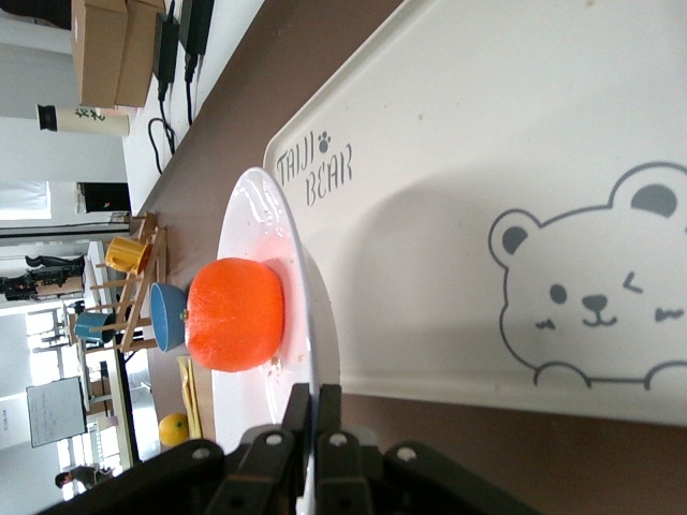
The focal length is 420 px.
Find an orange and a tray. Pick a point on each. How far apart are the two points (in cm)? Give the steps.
Orange: pixel (234, 314), depth ≈ 22.8 cm
Tray: pixel (483, 161), depth ≈ 24.5 cm
Offset across the image ≈ 16.8 cm
Depth offset = 24.5 - 22.8 = 1.7 cm
Total distance = sqrt(offset across the image^2 + depth offset^2) = sqrt(16.8^2 + 1.7^2) = 16.9 cm
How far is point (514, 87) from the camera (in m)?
0.225
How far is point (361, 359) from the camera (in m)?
0.360
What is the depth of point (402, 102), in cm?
29.2
